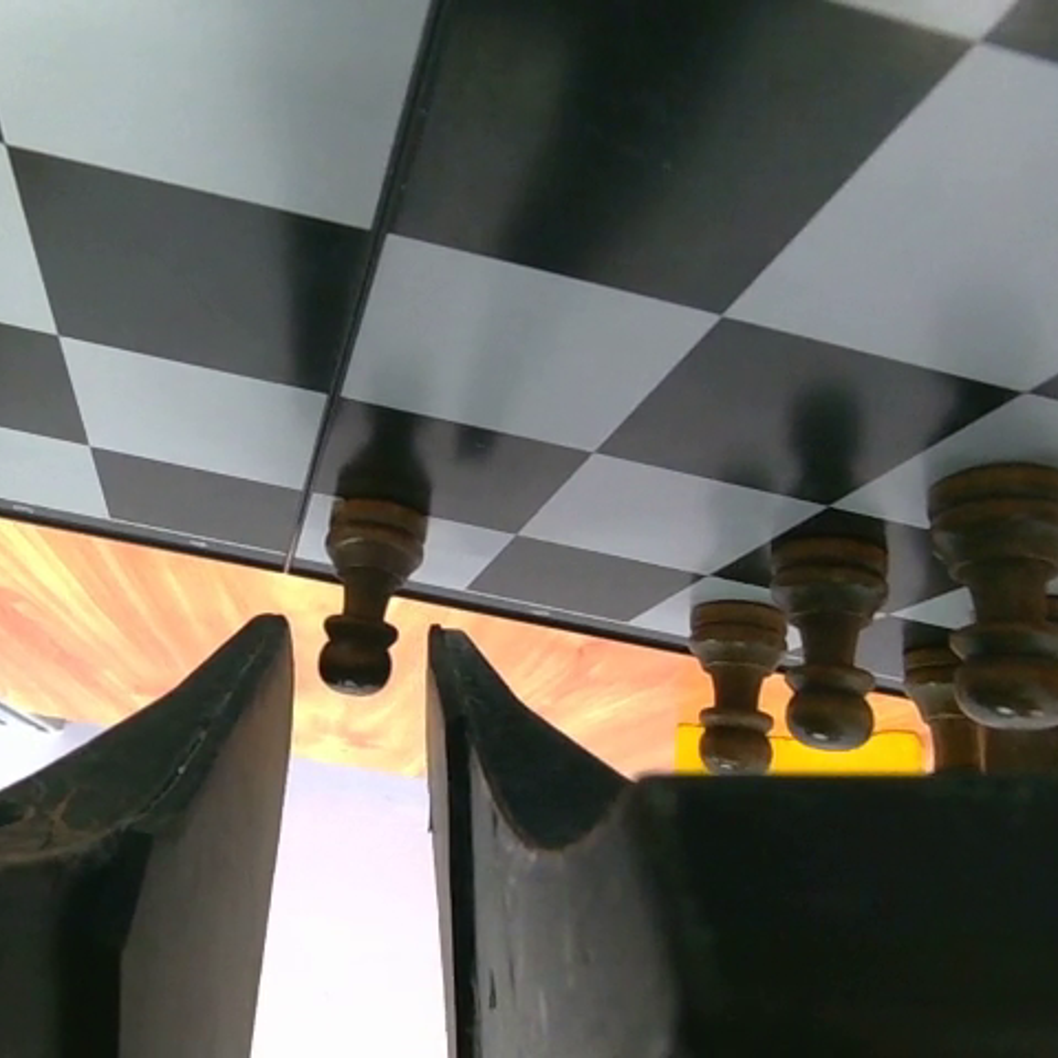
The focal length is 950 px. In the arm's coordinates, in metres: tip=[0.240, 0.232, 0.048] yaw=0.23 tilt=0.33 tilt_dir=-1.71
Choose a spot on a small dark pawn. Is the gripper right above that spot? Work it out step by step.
Small dark pawn: at (378, 530)
Where the gripper would land: (367, 538)
Gap right in the image ≈ 0.003 m
Gap up in the image ≈ 0.016 m
Image right, in the arm's axes = (cos(yaw), sin(yaw)) = (cos(0.23), sin(0.23)) = (0.974, 0.228)
Image up, in the arm's axes = (-sin(yaw), cos(yaw)) = (-0.228, 0.974)
Move = gap right × image right + gap up × image up = 0.003 × (0.974, 0.228) + 0.016 × (-0.228, 0.974) = (-0.001, 0.016) m
New position = tip + move = (0.240, 0.232) + (-0.001, 0.016) = (0.239, 0.248) m
Length of the move = √((-0.001)² + 0.016²) = 0.016 m
Lined up (within 0.02 m)? 0.016 < 0.02, so yes
